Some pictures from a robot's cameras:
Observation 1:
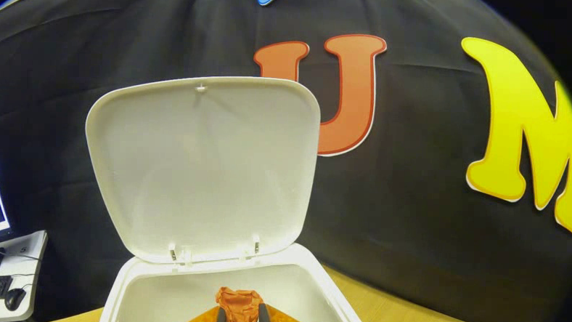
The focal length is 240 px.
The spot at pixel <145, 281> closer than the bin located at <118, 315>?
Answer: No
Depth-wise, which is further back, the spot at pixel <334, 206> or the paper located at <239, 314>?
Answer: Between the spot at pixel <334, 206> and the paper located at <239, 314>, the greater distance from the camera belongs to the spot at pixel <334, 206>.
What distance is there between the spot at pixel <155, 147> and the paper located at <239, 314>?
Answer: Taking depth into account, the spot at pixel <155, 147> and the paper located at <239, 314> are 148 millimetres apart.
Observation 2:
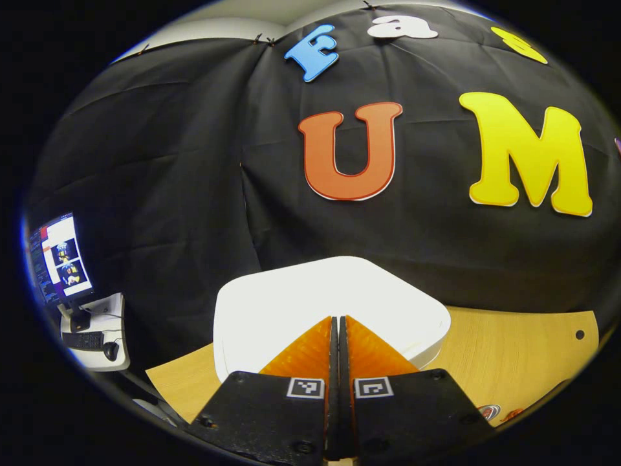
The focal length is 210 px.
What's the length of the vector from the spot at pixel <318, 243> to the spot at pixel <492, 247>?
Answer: The segment joining the spot at pixel <318, 243> and the spot at pixel <492, 247> has a length of 481 millimetres.
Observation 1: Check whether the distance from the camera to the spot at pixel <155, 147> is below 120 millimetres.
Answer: No
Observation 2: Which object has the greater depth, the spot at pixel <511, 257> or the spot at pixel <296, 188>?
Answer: As for the spot at pixel <511, 257> and the spot at pixel <296, 188>, the farther away is the spot at pixel <296, 188>.
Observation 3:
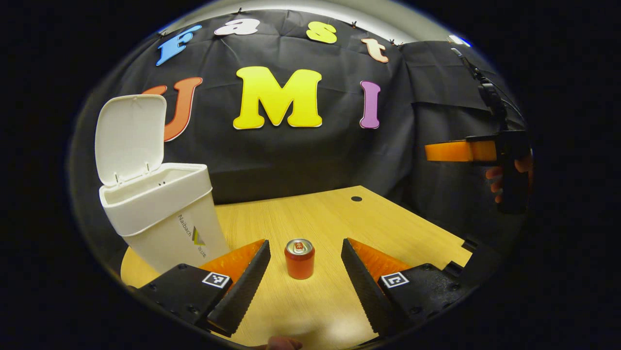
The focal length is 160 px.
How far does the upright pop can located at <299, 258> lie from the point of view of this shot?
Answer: The distance between the lens and the upright pop can located at <299, 258> is 254 millimetres.
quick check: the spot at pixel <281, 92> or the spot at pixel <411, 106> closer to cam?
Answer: From the camera's viewpoint, the closer of the spot at pixel <281, 92> and the spot at pixel <411, 106> is the spot at pixel <281, 92>.
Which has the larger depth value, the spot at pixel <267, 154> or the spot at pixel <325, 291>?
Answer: Between the spot at pixel <325, 291> and the spot at pixel <267, 154>, the one that lies farther from the camera is the spot at pixel <267, 154>.
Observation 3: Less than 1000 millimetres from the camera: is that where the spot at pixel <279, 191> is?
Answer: Yes
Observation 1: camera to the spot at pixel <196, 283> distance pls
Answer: The range from the camera to the spot at pixel <196, 283> is 204 millimetres.
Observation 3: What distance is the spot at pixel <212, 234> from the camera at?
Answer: The depth of the spot at pixel <212, 234> is 246 millimetres.
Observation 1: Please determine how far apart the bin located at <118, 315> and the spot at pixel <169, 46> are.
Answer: The estimated distance from the spot at pixel <169, 46> to the bin located at <118, 315> is 740 millimetres.
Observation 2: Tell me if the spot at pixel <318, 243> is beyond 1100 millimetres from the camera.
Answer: No
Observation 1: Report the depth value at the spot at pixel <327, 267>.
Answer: The camera sees the spot at pixel <327, 267> at a depth of 523 millimetres.
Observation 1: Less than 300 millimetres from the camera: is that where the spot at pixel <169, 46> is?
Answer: No
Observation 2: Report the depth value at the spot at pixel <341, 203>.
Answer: The spot at pixel <341, 203> lies at roughly 540 millimetres from the camera.
